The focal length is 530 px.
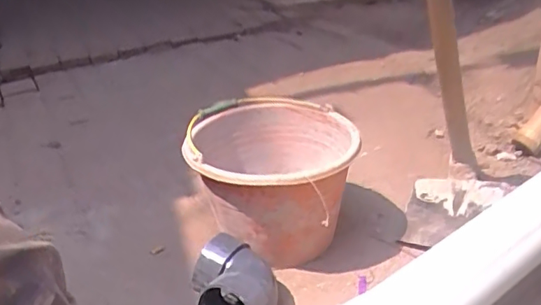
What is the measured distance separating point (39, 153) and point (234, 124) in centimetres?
59.0

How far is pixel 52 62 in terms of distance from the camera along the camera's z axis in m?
1.845

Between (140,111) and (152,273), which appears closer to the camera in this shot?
(152,273)

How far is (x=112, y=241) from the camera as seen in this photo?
3.187ft

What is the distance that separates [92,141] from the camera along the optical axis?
4.144 ft

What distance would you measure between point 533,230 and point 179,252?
0.529 m

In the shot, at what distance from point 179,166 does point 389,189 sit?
429 millimetres

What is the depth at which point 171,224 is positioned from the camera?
949 millimetres

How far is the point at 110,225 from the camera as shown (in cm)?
101.3

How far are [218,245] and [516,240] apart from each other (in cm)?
39.0

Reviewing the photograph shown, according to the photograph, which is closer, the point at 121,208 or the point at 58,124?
the point at 121,208

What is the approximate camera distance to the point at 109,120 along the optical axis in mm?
1363

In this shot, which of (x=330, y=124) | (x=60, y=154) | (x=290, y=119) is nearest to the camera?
(x=330, y=124)

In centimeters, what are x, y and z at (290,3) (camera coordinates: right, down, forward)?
(8.2, -61.3, 219.1)

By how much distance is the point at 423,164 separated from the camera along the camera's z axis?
3.263ft

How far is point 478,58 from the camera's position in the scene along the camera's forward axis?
1.528 m

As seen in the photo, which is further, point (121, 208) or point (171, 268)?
point (121, 208)

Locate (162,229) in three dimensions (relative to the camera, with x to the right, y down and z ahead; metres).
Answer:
(-0.191, 0.137, 0.939)

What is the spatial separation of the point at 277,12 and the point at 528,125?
1531 mm

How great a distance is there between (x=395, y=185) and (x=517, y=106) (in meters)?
0.418

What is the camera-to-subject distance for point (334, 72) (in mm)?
1537

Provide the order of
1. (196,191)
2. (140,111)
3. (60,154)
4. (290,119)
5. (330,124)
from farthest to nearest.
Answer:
(140,111) > (60,154) > (196,191) > (290,119) > (330,124)

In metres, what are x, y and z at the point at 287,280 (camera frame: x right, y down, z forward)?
(0.027, 0.198, 0.823)
